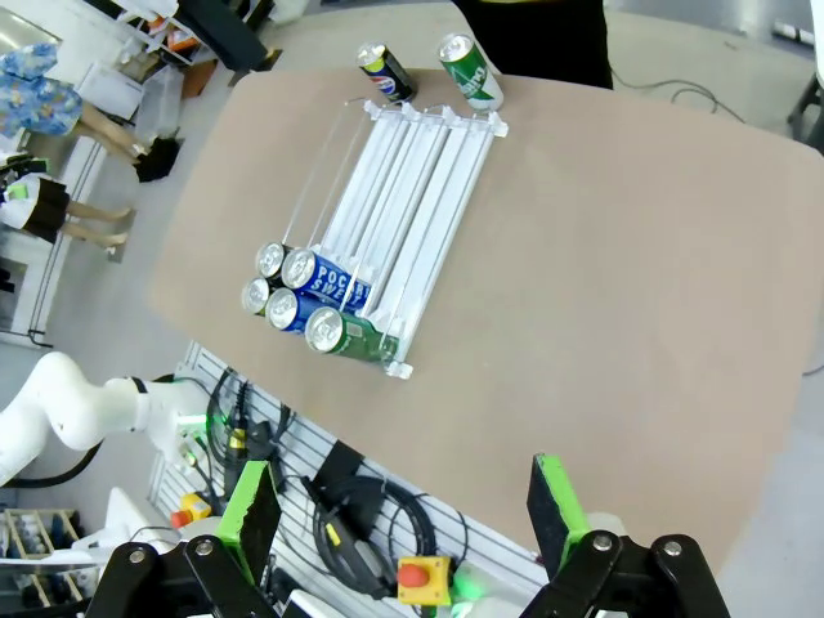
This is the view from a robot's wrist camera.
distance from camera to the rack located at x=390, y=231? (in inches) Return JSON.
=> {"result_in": 26.3}
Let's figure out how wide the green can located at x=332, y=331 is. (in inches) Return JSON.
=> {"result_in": 1.8}
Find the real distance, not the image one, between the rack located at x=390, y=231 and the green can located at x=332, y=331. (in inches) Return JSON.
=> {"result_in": 8.5}
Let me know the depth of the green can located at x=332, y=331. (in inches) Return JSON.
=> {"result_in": 20.2}
